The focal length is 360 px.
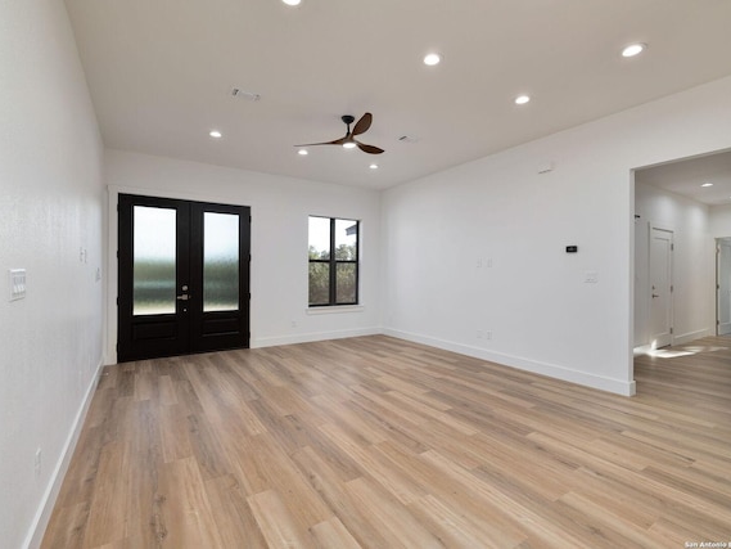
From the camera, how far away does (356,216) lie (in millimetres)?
7411

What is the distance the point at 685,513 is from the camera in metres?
1.86

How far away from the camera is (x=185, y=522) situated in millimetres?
1923

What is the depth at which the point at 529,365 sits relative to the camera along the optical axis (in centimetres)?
464

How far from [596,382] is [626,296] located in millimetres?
1034

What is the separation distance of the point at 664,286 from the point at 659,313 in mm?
529

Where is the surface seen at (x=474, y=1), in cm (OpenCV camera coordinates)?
(71, -177, 228)

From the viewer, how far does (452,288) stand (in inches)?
233

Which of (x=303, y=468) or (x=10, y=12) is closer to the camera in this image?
(x=10, y=12)

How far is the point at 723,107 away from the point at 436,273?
4.07 metres

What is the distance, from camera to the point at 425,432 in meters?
2.90

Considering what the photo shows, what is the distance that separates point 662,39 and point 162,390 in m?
5.62

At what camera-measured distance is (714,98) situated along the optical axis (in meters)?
3.06

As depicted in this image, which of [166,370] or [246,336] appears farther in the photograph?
[246,336]

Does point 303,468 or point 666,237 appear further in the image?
point 666,237

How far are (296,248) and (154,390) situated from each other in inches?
131

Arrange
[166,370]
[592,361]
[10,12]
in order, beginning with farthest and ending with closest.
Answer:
[166,370]
[592,361]
[10,12]

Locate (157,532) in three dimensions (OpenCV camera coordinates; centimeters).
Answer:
(-104, 130, 185)

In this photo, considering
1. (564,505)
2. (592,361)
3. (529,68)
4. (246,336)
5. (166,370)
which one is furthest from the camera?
(246,336)

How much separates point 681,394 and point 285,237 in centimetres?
602

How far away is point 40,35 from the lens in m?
1.92

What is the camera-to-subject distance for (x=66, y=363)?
103 inches

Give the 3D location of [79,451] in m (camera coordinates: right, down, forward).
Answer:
(-2.07, 1.29, 2.71)
